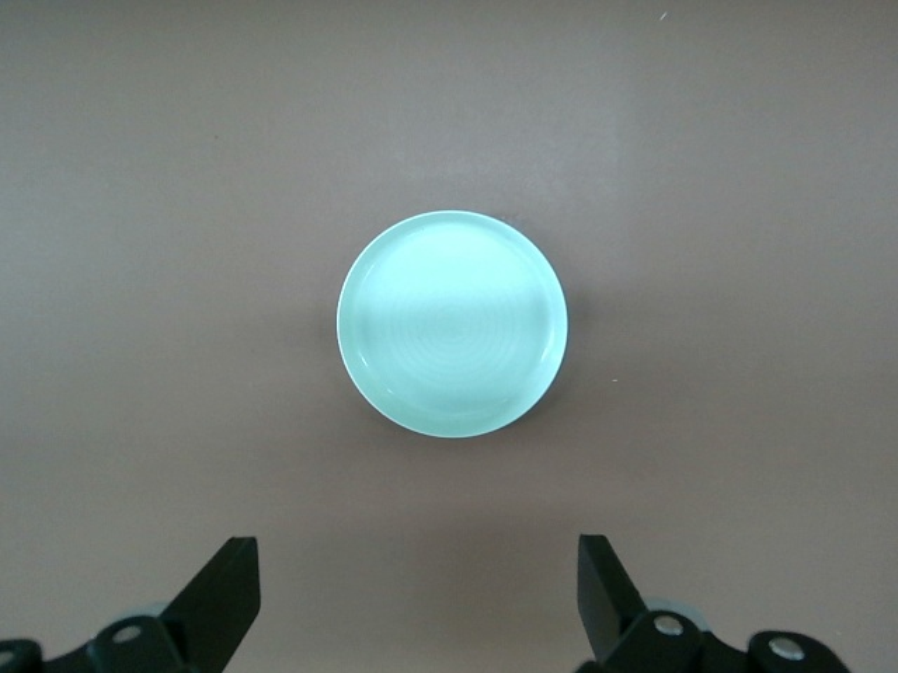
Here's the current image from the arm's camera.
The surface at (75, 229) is 0.0cm above the tabletop.
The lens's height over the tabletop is 44.2cm.
